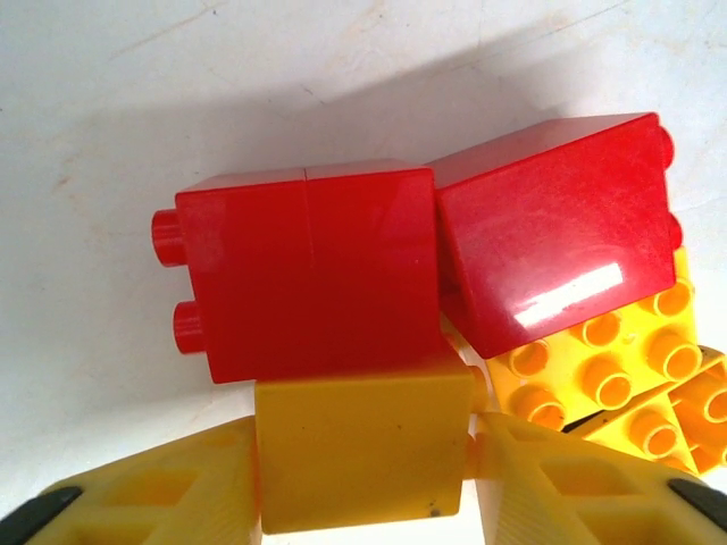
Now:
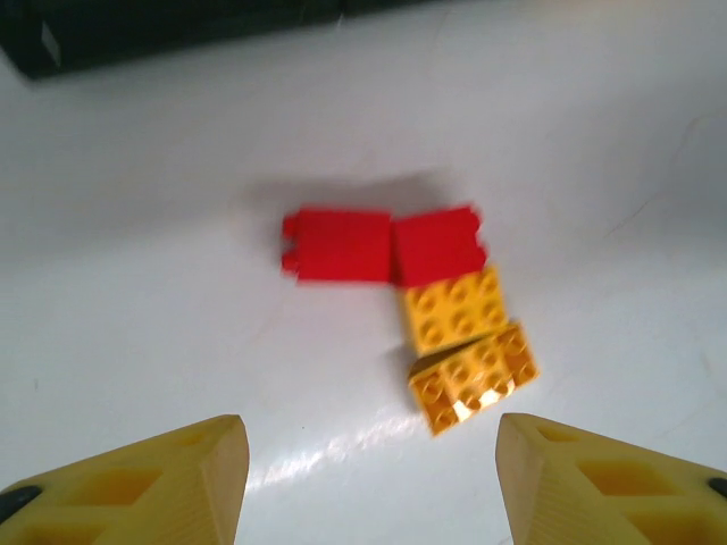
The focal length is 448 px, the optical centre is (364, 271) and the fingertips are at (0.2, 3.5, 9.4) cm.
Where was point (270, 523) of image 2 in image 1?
out of view
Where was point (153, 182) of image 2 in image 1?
out of view
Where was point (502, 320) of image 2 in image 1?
[694, 361]
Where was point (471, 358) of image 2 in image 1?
[622, 437]
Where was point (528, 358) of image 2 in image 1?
out of view
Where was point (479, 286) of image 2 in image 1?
[651, 304]
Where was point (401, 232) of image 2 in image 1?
[463, 211]
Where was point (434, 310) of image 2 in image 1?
[547, 365]
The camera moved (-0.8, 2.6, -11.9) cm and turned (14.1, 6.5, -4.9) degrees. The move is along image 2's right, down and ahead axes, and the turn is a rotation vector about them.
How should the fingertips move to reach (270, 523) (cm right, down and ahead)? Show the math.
In image 1: out of view, so can't triangulate
Depth by eye ≈ 21.4 cm
Right of the camera ≈ -4.5 cm
Down from the camera ≈ 12.2 cm
Offset = (right, down, depth) - fingertips = (-4.5, 12.2, 21.4) - (0.2, 3.5, 9.4) = (-4.7, 8.7, 12.0) cm
Would closing now pinch that exact spot? no
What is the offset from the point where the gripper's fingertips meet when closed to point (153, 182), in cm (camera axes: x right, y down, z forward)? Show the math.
In image 1: out of view, so can't triangulate
Depth by eye ≈ 19.4 cm
Right of the camera = (x - centre x) · depth / focal length = (153 - 364) · 19.4 / 448 = -9.1 cm
Down from the camera = (y - centre y) · depth / focal length = (182 - 271) · 19.4 / 448 = -3.9 cm
Offset = (right, down, depth) - fingertips = (-9.1, -3.9, 19.4) - (0.2, 3.5, 9.4) = (-9.3, -7.4, 10.0) cm
Would closing now pinch that exact spot? no
